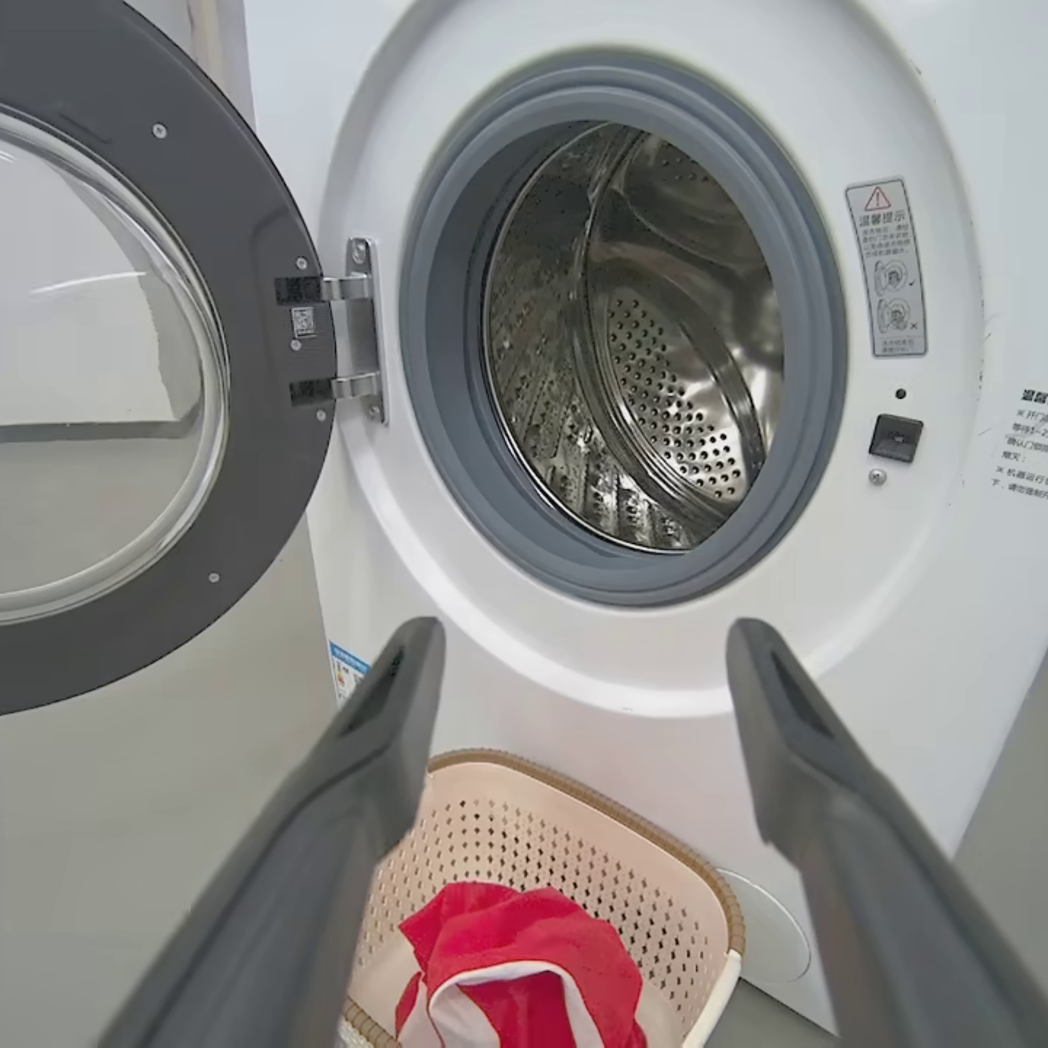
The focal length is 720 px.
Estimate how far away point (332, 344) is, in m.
0.554
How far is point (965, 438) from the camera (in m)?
0.340
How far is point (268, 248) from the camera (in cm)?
49.6
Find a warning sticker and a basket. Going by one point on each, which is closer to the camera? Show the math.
Warning sticker: pixel (876, 201), depth ≈ 33.5 cm
Basket: pixel (521, 831), depth ≈ 61.7 cm
Compare the depths: 33.5 < 61.7
Closer to the camera: warning sticker
